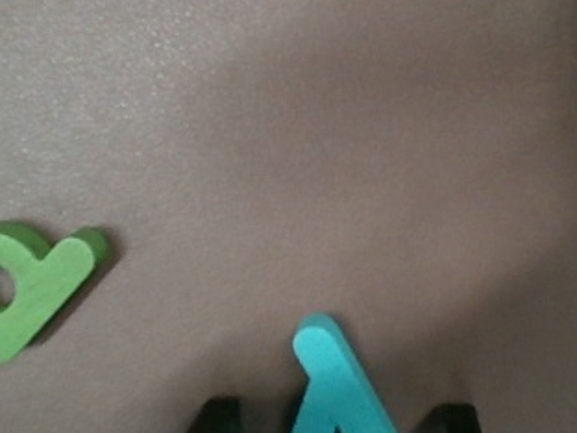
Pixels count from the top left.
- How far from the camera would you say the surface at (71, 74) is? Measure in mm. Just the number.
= 149
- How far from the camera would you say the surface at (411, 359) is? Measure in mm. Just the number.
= 152
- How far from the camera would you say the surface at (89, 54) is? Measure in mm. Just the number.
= 148
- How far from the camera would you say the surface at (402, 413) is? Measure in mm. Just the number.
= 155
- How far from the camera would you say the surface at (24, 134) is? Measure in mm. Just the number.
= 153
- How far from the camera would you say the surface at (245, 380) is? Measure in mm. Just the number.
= 158
